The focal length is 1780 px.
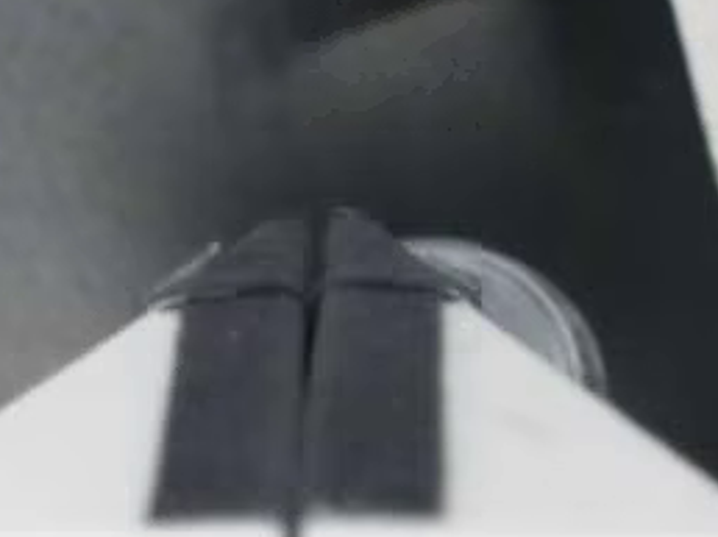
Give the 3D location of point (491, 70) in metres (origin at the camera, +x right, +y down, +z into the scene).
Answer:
(0.022, -0.033, 0.296)

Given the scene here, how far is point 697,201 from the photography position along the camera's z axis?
27.9 cm

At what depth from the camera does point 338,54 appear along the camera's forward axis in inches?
11.98

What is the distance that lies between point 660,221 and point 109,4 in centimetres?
11.0

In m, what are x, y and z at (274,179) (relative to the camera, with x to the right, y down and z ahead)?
(-0.014, -0.015, 0.301)

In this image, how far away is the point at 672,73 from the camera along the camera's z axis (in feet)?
0.94

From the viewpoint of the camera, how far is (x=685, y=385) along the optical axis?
0.887 feet

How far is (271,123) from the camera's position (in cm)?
30.4

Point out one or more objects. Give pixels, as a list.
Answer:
- cup (546,315)

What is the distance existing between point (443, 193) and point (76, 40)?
79 millimetres

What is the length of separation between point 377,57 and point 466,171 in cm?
2.7

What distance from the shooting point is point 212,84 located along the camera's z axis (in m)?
0.31

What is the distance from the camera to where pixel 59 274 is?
1.016 feet

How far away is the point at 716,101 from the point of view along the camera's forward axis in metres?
0.28
